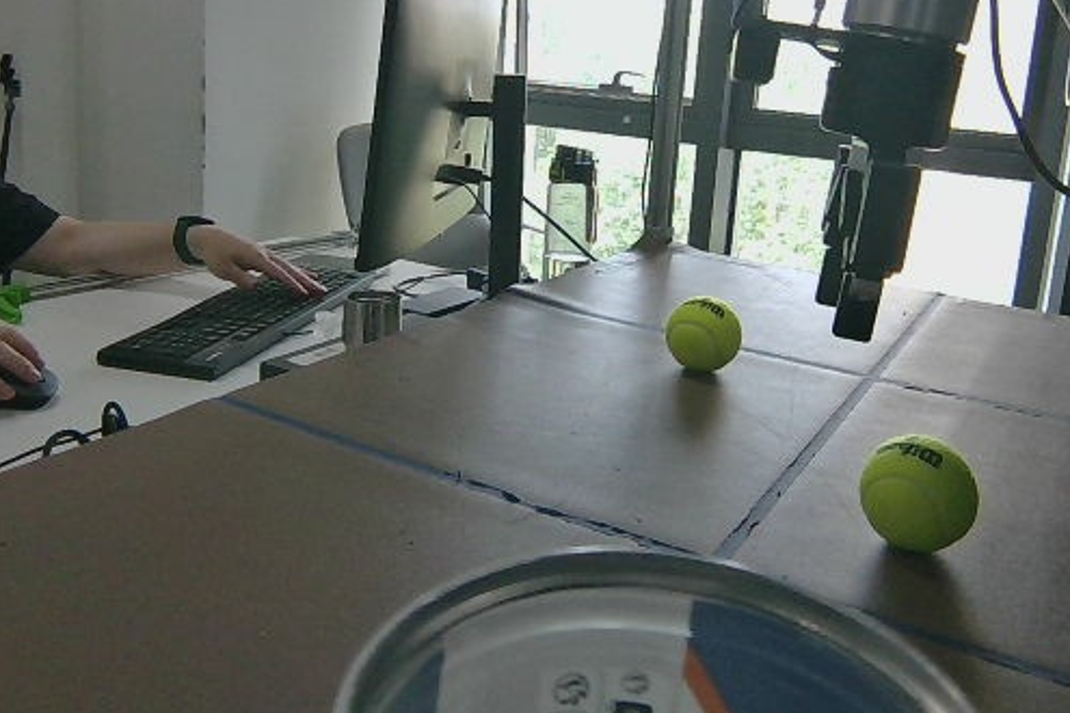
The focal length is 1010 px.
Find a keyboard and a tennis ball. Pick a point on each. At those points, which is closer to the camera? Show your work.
Keyboard: pixel (234, 325), depth ~ 119.6 cm
Tennis ball: pixel (917, 480), depth ~ 57.1 cm
Compare the depths: 57.1 < 119.6
Closer to the camera: tennis ball
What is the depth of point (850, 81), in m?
0.552
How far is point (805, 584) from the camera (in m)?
0.554
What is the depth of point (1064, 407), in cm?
87.0
